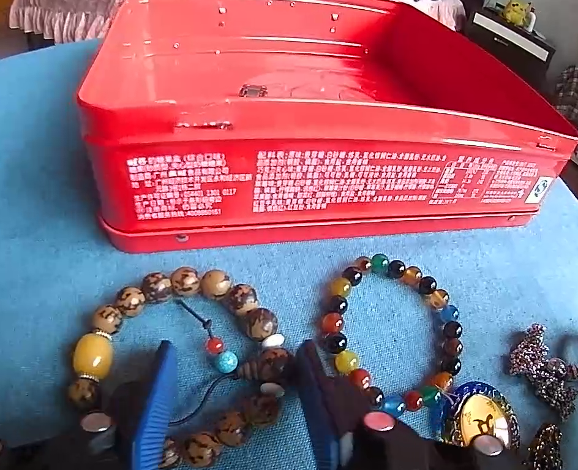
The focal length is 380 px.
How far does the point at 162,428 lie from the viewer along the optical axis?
8.4 centimetres

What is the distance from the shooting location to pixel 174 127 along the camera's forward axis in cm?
11.0

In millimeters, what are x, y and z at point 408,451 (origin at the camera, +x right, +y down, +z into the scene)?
(27, 44, 66)

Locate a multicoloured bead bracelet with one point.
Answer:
(390, 321)

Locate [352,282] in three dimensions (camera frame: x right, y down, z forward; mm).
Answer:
(26, 19, 149)

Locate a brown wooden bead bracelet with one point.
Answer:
(176, 291)

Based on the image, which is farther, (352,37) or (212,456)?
(352,37)

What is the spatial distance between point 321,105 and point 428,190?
0.07 metres

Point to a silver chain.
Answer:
[542,371]

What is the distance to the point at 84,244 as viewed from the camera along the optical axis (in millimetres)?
146

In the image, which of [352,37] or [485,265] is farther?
[352,37]

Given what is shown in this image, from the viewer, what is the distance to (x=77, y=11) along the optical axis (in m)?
1.01

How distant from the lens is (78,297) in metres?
0.13

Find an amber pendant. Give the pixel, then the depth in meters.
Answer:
(480,423), 0.111 meters

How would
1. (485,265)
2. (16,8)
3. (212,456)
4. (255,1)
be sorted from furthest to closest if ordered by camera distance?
(16,8) > (255,1) > (485,265) > (212,456)

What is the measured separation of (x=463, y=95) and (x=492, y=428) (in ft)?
0.79

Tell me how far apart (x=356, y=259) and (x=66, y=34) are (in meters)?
1.48

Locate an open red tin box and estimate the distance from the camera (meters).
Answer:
(298, 180), 0.139 meters

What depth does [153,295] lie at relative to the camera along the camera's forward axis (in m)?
0.13

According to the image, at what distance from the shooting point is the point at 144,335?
124mm

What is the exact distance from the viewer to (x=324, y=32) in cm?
31.5

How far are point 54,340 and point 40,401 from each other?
24 mm
